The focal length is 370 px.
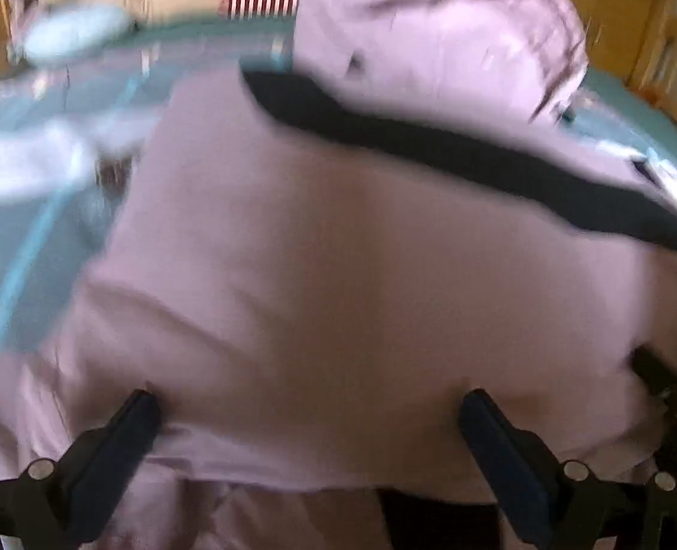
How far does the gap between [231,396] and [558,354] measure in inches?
4.88

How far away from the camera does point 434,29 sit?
1.328 feet

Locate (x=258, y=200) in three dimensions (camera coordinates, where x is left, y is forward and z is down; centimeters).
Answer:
(3.0, 13.9, -2.9)

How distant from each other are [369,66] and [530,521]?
32.0 cm

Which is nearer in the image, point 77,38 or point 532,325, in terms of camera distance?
point 532,325

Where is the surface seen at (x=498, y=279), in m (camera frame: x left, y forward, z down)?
(-0.064, 0.139, 0.001)

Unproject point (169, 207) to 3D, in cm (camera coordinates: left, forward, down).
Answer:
(6.8, 13.7, -2.8)

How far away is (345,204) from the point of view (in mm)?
143

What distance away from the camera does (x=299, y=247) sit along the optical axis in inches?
5.13

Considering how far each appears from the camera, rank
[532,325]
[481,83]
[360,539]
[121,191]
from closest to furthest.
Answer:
[360,539]
[532,325]
[121,191]
[481,83]

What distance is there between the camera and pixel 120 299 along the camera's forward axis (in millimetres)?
116

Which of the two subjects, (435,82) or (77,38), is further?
(77,38)

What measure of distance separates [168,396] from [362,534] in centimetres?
8.2

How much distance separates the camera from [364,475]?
0.107m

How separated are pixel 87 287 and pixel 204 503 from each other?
91 mm

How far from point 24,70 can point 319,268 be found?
852 millimetres

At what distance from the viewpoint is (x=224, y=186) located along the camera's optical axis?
0.142 metres

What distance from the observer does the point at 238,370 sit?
109mm

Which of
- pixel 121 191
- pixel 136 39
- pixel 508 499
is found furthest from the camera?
pixel 136 39

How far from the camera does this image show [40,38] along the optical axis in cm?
44.2

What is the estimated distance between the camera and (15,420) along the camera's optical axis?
127 mm

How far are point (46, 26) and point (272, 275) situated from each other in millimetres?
817
